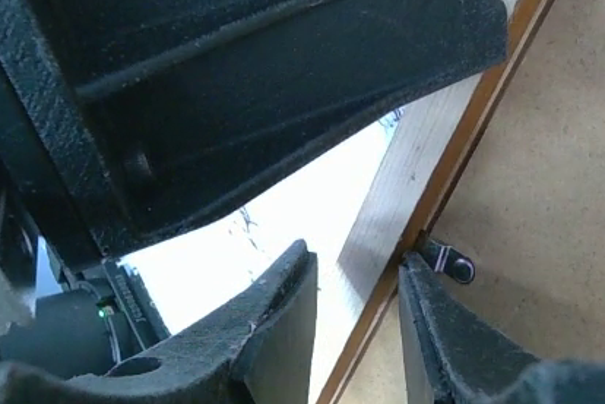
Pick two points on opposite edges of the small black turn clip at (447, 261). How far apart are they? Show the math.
True size: about 1.6 cm
Edge pixels: (417, 246), (473, 274)
Apparent size = sqrt((473 - 417)^2 + (274 - 246)^2) = 63 px
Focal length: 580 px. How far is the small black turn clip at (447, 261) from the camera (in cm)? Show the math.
Depth = focal length * true size / apparent size = 580 * 1.6 / 63 = 14.7 cm
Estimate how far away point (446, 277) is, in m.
0.145
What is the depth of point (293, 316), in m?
0.107
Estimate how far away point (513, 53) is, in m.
0.125
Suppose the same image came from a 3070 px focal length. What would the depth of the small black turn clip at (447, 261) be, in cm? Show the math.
Depth = focal length * true size / apparent size = 3070 * 1.6 / 63 = 78.0 cm
